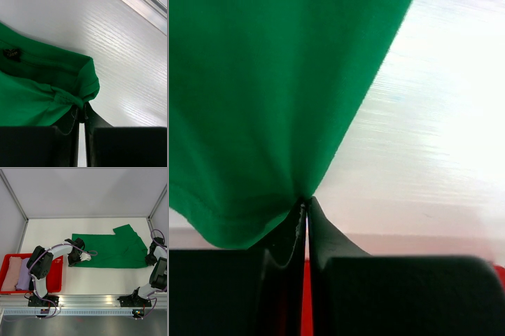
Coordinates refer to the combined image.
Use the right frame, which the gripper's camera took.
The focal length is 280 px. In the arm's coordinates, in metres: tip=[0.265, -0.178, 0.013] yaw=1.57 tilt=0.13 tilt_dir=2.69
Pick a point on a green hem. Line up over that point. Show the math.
Green hem: pixel (214, 217)
Going straight down, the gripper lands at: (304, 193)
Error right in the image ≈ -0.051 m
Error up in the image ≈ -0.009 m
Image right, in the arm's axes = (cos(yaw), sin(yaw)) = (cos(1.57), sin(1.57)) = (0.001, 1.000)
Image up, in the arm's axes = (-sin(yaw), cos(yaw)) = (-1.000, 0.001)
Move = error right × image right + error up × image up = -0.051 × (0.001, 1.000) + (-0.009) × (-1.000, 0.001) = (0.009, -0.051) m
New position = tip + move = (0.265, -0.178) + (0.009, -0.051) = (0.274, -0.229) m
Distance to move = √(0.009² + (-0.051)²) = 0.052 m
Lined up to begin with (within 0.02 m)? 0.052 ≥ 0.02, so no
